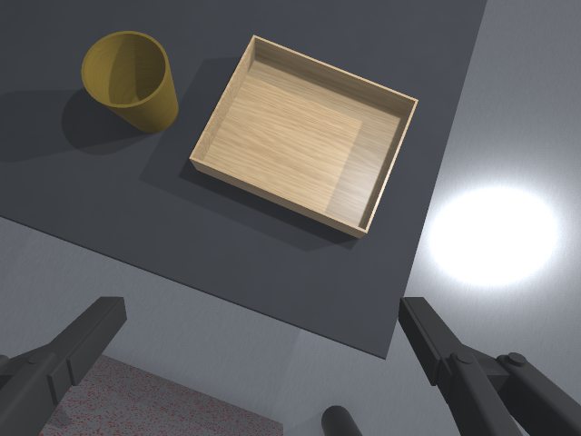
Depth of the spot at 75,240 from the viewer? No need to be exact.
38 cm.

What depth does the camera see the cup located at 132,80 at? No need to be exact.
40 cm.

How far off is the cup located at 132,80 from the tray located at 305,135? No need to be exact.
20 cm.

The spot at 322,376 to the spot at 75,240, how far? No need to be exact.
88 cm.

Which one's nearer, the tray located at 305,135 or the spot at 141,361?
The tray located at 305,135.

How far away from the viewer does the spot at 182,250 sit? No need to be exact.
38 cm.

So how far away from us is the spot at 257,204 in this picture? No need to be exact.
39 cm.

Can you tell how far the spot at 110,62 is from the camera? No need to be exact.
36 cm.

